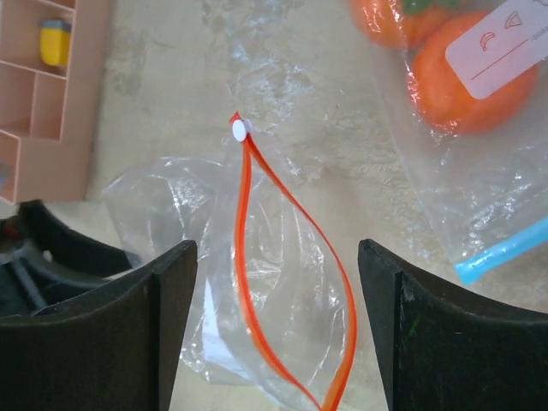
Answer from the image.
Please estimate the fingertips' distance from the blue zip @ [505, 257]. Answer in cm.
About 17.1 cm.
